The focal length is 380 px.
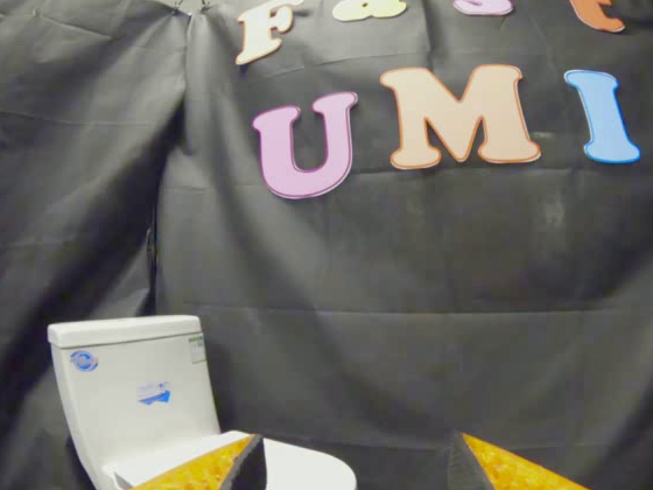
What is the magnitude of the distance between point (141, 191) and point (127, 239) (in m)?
0.162

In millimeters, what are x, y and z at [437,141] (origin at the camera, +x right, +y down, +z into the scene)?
(238, -269, 797)

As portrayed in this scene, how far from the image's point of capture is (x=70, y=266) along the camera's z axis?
2.714ft

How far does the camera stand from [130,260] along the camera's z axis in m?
1.012

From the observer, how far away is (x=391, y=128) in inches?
33.33

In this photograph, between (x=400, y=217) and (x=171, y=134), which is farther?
(x=171, y=134)

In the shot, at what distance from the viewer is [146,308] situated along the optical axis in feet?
3.328

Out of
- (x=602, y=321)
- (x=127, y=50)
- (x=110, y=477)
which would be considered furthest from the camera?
(x=127, y=50)

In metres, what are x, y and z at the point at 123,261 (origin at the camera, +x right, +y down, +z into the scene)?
(-0.586, 0.036, 0.990)

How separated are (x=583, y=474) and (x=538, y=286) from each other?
53.3 cm

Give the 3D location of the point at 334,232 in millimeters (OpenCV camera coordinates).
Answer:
(17, -34, 906)

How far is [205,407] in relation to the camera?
0.796 meters

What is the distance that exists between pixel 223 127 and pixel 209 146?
0.245 ft

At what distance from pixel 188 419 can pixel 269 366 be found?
26.5cm

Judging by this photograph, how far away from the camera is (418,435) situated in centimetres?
75.4

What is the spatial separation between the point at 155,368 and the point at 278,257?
0.428 metres

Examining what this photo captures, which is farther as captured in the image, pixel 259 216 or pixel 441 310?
pixel 259 216

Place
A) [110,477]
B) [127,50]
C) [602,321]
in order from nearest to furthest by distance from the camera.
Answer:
[110,477] → [602,321] → [127,50]

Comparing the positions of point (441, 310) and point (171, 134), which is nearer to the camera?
point (441, 310)

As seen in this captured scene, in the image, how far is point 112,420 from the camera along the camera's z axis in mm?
586

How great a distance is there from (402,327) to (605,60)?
0.940 metres

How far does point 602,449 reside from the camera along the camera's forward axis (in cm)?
56.6

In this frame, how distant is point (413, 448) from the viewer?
75.2 centimetres
